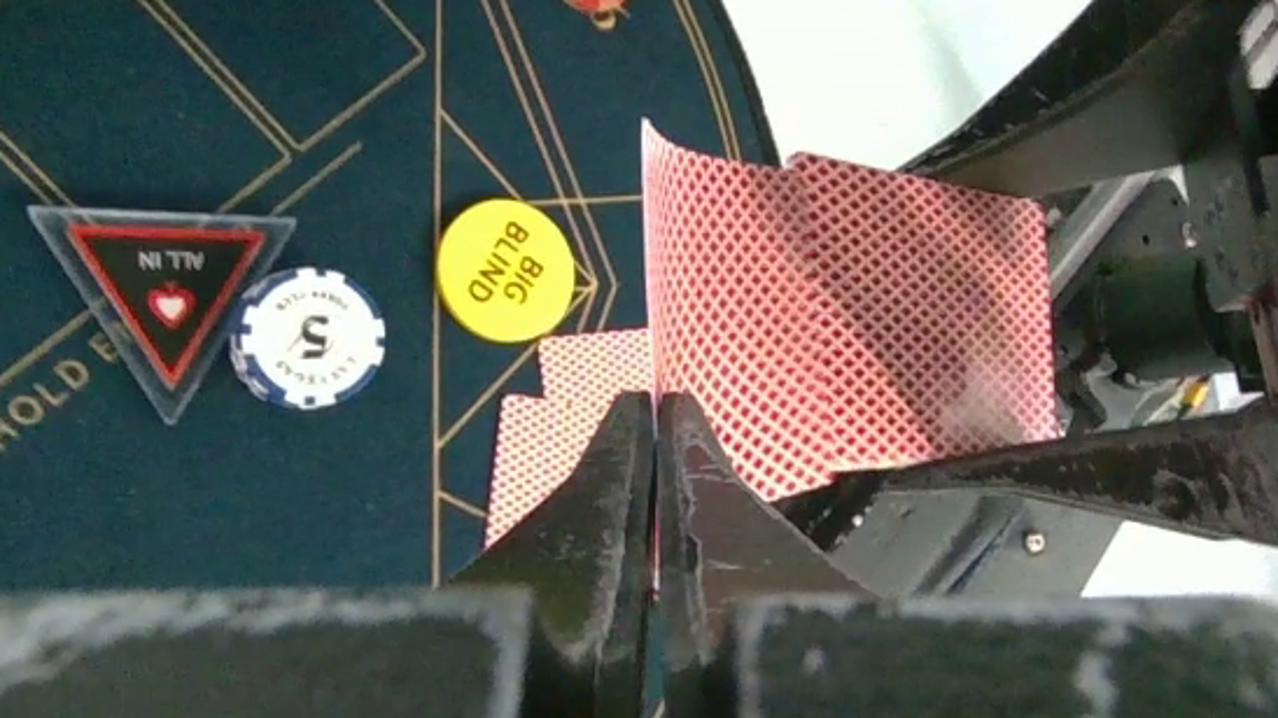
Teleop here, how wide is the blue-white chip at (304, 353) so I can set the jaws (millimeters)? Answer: In reality, the blue-white chip at (304, 353) is 42 millimeters wide.
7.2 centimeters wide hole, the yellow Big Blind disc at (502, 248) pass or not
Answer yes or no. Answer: yes
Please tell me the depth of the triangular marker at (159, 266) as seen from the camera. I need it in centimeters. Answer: The depth of the triangular marker at (159, 266) is 29.3 centimeters.
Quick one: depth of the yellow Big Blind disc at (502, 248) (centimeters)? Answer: The camera is separated from the yellow Big Blind disc at (502, 248) by 35.3 centimeters.
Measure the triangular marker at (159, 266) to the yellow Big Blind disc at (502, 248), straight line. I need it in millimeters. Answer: The triangular marker at (159, 266) and the yellow Big Blind disc at (502, 248) sit about 109 millimeters from each other.
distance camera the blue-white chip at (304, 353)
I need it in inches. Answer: In camera coordinates, the blue-white chip at (304, 353) has a depth of 11.3 inches.
